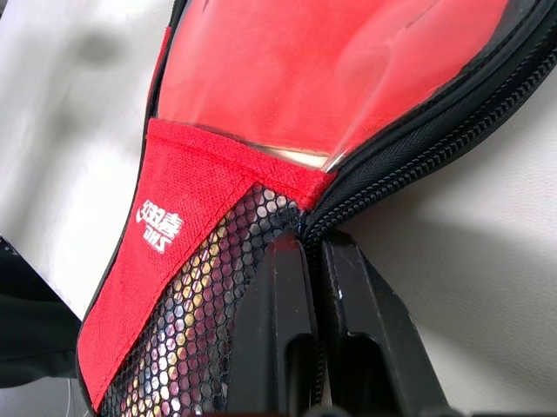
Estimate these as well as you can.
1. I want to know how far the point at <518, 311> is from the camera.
around 87 mm
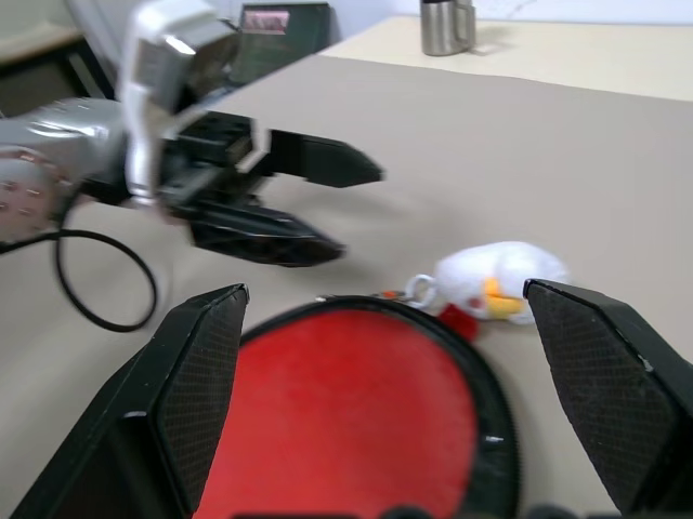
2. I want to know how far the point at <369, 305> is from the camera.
around 248 mm
